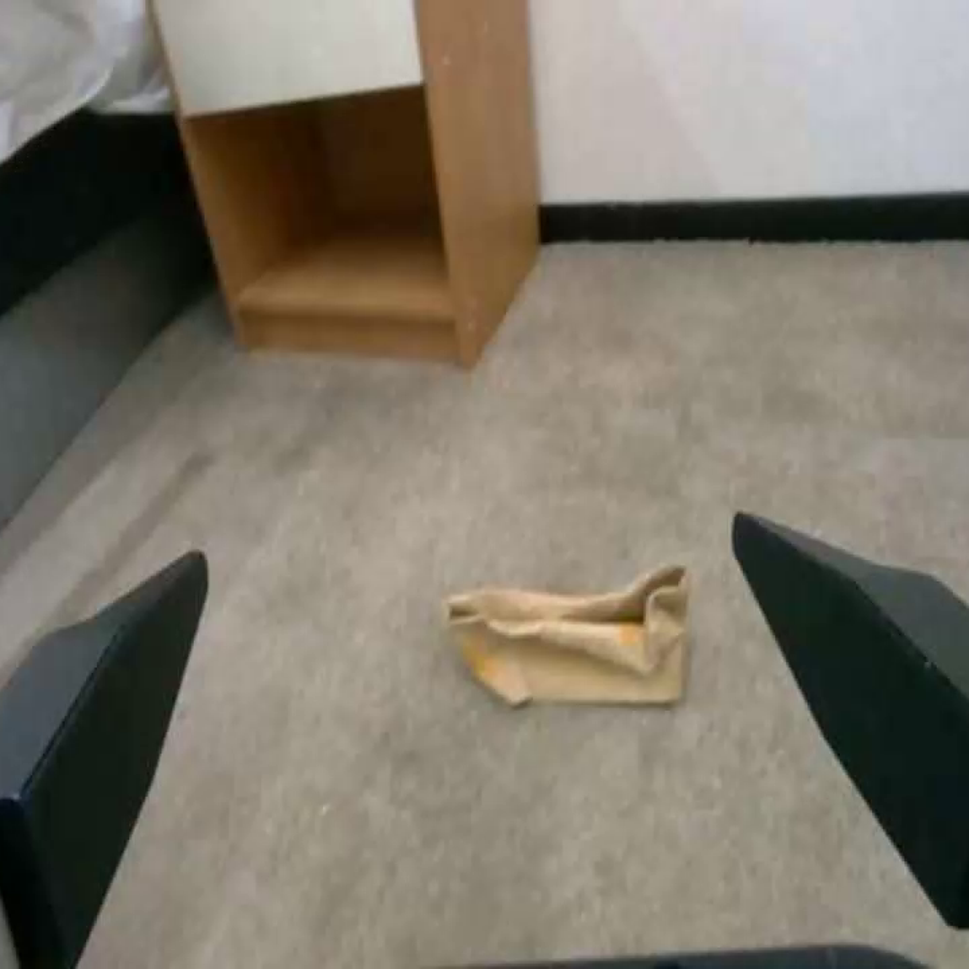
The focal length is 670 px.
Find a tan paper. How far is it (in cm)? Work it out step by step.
Pixel: (548, 648)
Edge pixels: (461, 649), (685, 634)
Size in pixels = sqrt((685 - 461)^2 + (649 - 634)^2) = 225 px
Physical size: about 17.2 cm
Depth = focal length * physical size / size in pixels = 670 * 17.2 / 225 = 51.2 cm
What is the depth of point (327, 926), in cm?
45.0
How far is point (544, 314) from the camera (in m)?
0.95
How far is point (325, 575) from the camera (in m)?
0.68
